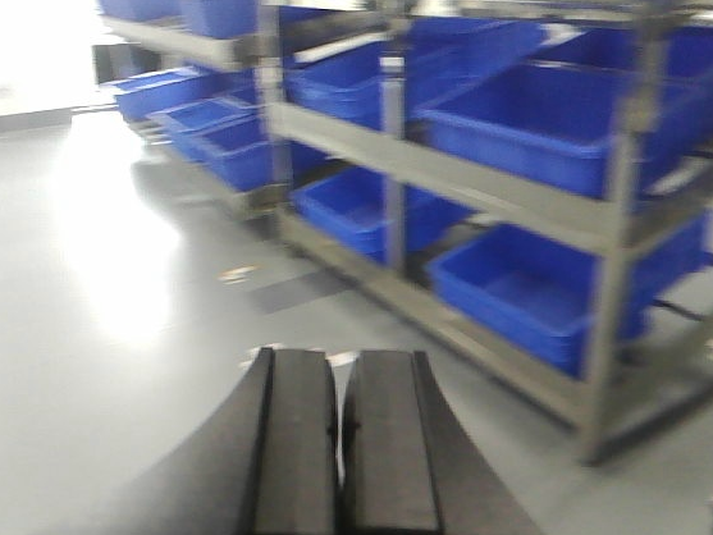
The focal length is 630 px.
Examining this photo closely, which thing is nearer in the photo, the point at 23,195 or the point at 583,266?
the point at 583,266

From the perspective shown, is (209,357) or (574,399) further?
(209,357)

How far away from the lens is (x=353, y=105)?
5.843 ft

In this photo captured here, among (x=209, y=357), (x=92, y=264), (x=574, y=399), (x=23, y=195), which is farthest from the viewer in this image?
(x=23, y=195)

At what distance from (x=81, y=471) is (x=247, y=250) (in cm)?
110.6

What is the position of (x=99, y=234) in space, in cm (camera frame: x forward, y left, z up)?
(250.4, 103.7, 13.2)

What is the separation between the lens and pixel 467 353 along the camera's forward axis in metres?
1.649

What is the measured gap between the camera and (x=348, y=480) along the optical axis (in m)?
0.085

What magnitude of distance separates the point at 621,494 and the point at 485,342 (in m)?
0.429

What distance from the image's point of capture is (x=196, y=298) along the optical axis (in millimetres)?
2025

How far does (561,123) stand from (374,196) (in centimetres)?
75.7

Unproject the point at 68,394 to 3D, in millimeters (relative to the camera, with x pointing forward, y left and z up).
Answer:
(1612, 743, -329)

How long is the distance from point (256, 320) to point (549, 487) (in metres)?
0.952

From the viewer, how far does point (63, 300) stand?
199.2 cm

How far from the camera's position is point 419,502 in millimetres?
78

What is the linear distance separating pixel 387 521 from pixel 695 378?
1.730 meters

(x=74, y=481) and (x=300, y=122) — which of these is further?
(x=300, y=122)

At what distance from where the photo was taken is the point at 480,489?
0.271 feet

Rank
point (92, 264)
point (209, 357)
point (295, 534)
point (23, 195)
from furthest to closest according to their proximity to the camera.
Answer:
point (23, 195), point (92, 264), point (209, 357), point (295, 534)

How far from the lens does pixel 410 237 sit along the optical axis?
185.2cm

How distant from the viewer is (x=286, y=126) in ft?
6.839

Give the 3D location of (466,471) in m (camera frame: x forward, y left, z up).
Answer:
(0.086, -0.015, -0.027)

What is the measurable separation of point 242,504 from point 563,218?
46.70 inches
